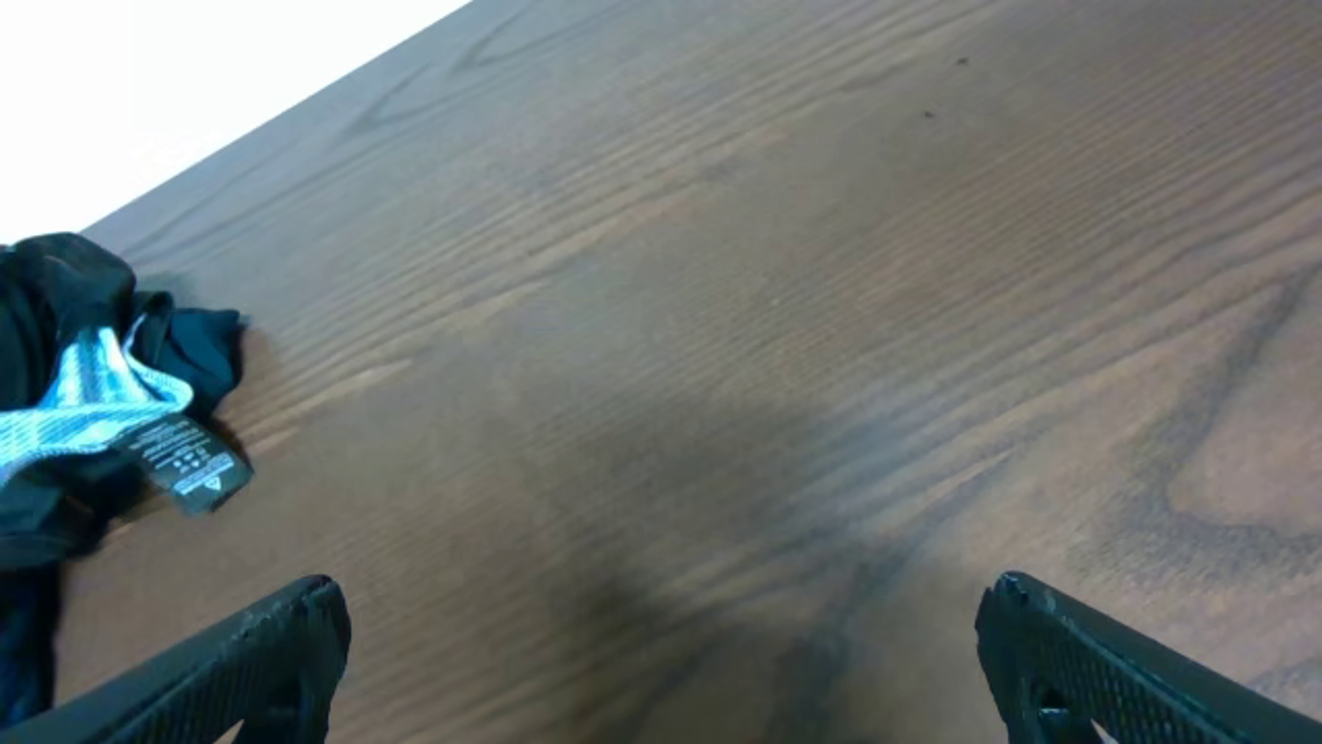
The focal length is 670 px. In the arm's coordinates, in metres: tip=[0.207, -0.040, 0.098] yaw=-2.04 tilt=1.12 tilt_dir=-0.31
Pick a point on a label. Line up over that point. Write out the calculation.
Label: pixel (191, 463)
Where the gripper would land: (787, 730)
Error right in the image ~ -0.246 m
Error up in the image ~ 0.109 m
Image right, in the arm's axes = (cos(yaw), sin(yaw)) = (cos(-2.04), sin(-2.04)) = (-0.452, -0.892)
Image up, in the arm's axes = (-sin(yaw), cos(yaw)) = (0.892, -0.452)
Move = error right * image right + error up * image up = -0.246 * (-0.452, -0.892) + 0.109 * (0.892, -0.452) = (0.208, 0.170) m
Target = tip + move = (0.207, -0.040) + (0.208, 0.170) = (0.415, 0.130) m
Length of the move = sqrt(0.208**2 + 0.170**2) = 0.269 m
Lined up already (within 0.02 m)? 0.269 >= 0.02, so no
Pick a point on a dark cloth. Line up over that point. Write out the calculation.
Dark cloth: pixel (67, 280)
Where the gripper would land: (787, 730)
Error right in the image ~ -0.321 m
Error up in the image ~ 0.197 m
Image right, in the arm's axes = (cos(yaw), sin(yaw)) = (cos(-2.04), sin(-2.04)) = (-0.452, -0.892)
Image up, in the arm's axes = (-sin(yaw), cos(yaw)) = (0.892, -0.452)
Move = error right * image right + error up * image up = -0.321 * (-0.452, -0.892) + 0.197 * (0.892, -0.452) = (0.321, 0.197) m
Target = tip + move = (0.207, -0.040) + (0.321, 0.197) = (0.528, 0.157) m
Length of the move = sqrt(0.321**2 + 0.197**2) = 0.377 m
Lined up already (within 0.02 m)? 0.377 >= 0.02, so no
